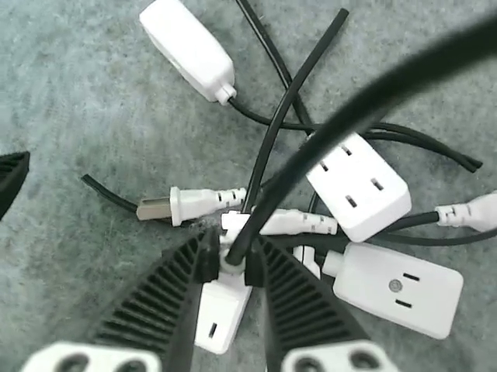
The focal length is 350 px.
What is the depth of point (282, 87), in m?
0.190
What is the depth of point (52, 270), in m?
0.181
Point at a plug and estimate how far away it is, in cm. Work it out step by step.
Position in the image: (413, 292)
Opposite edges: (380, 317), (401, 253)
Size in the image = sqrt((401 - 380)^2 + (317 - 253)^2) = 67 px
Physical size: about 2.7 cm
Distance from the camera = focal length * physical size / size in the image = 350 * 2.7 / 67 = 14.1 cm
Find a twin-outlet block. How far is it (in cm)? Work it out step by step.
Position in the image: (365, 194)
Opposite edges: (329, 209), (389, 166)
Size in the image = sqrt((389 - 329)^2 + (209 - 166)^2) = 74 px
Physical size: about 2.7 cm
Distance from the camera = focal length * physical size / size in the image = 350 * 2.7 / 74 = 12.8 cm
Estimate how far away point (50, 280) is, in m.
0.180
